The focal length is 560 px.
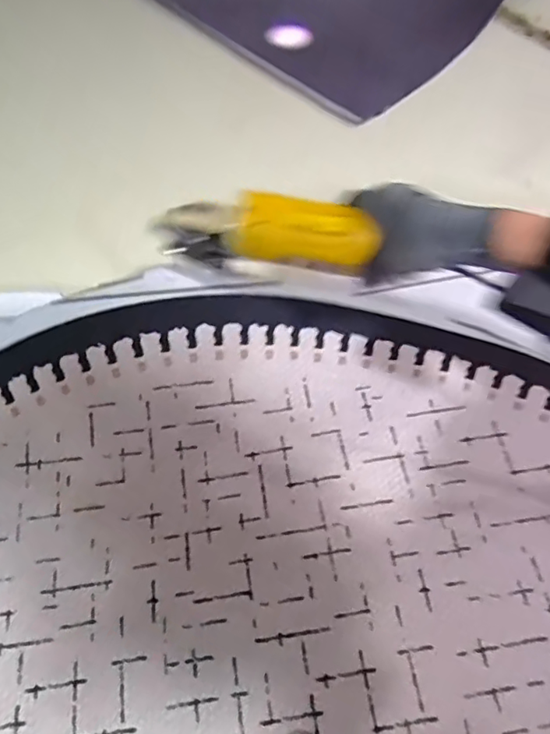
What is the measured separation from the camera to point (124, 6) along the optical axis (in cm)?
108.8

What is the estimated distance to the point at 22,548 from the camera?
1.748ft

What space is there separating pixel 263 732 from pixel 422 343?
0.414m

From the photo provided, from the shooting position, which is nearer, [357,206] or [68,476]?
[357,206]

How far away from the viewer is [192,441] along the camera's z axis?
59.0cm

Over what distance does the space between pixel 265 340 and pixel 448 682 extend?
1.200 ft

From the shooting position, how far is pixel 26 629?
1.631 ft

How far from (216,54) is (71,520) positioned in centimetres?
81.2

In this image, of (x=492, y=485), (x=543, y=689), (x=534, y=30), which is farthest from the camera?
(x=534, y=30)

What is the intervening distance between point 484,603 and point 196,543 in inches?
10.52

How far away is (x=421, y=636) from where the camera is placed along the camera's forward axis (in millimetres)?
485

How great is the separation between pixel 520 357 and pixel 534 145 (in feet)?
2.158

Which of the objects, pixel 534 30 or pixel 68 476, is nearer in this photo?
pixel 68 476

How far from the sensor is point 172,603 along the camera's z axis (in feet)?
1.657

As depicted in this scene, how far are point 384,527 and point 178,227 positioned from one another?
13.35 inches

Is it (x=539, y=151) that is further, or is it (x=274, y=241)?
(x=539, y=151)

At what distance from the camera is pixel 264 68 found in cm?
94.2

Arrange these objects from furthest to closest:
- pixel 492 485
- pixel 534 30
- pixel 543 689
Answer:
pixel 534 30 → pixel 492 485 → pixel 543 689

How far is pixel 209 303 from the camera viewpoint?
0.609 m

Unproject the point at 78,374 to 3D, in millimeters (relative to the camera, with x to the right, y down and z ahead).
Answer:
(-207, 8, 590)

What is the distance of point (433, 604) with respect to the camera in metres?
0.499

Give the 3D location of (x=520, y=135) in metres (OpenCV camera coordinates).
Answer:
(0.468, -0.441, 1.067)

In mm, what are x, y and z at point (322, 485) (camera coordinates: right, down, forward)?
(48, 117, 557)
